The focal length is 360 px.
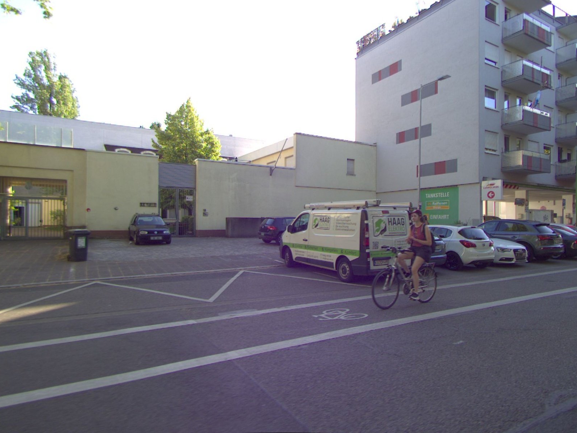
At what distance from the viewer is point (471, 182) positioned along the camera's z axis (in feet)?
76.7

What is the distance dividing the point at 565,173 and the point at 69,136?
5457cm

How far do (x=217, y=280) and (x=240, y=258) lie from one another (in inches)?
149

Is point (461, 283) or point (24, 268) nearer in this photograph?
point (461, 283)

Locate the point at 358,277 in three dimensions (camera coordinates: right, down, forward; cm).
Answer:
(194, 164, 990)

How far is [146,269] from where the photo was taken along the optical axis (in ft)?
35.9

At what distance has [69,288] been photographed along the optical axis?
8635 millimetres

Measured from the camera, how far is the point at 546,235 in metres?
14.0

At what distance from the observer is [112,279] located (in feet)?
32.1

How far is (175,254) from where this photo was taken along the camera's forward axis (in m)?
14.0

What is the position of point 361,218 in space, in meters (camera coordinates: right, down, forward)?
(1.84, 0.05, 9.04)

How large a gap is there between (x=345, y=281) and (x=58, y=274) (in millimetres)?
8098

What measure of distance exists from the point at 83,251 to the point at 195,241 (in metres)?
6.76

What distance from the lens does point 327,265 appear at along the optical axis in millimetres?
10210

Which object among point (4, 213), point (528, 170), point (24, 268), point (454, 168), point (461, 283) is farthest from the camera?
point (528, 170)

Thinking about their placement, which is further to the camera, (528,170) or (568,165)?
(568,165)

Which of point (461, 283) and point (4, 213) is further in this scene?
point (4, 213)

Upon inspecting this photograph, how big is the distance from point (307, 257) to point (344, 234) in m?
1.91

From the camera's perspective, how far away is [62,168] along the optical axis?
64.5 feet

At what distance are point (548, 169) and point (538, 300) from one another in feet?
87.5

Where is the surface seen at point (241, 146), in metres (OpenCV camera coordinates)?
(-7.84, -11.18, 58.90)

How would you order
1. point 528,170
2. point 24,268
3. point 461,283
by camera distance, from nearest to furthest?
point 461,283 < point 24,268 < point 528,170

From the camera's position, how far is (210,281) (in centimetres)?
933
